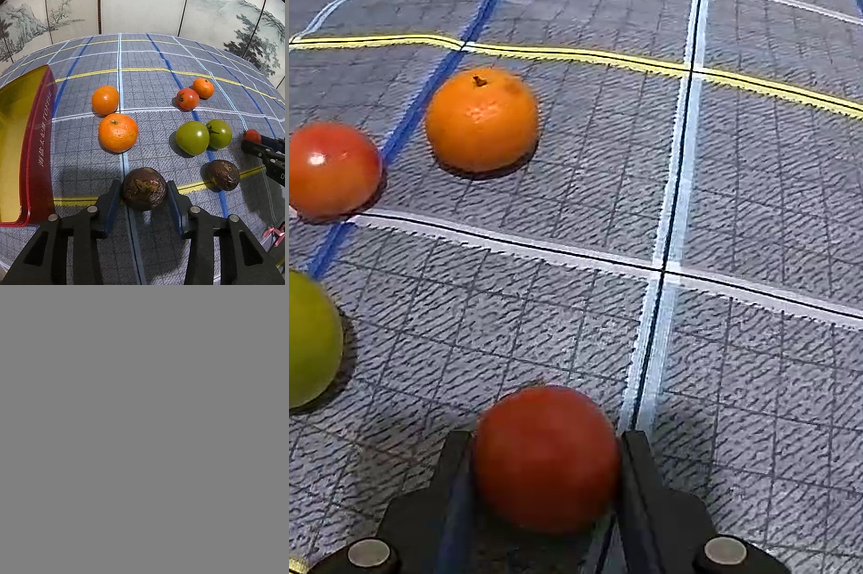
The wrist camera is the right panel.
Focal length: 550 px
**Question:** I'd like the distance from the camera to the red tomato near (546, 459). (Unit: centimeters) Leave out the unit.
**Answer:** 10.0

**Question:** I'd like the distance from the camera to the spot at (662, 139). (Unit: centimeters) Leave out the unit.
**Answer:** 19.3

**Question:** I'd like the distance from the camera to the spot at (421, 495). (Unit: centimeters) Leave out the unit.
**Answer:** 8.8

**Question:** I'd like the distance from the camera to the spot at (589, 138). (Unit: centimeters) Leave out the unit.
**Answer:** 19.4

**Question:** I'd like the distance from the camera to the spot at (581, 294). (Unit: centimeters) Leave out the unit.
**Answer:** 15.4

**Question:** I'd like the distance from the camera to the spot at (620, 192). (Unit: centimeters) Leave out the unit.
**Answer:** 17.8

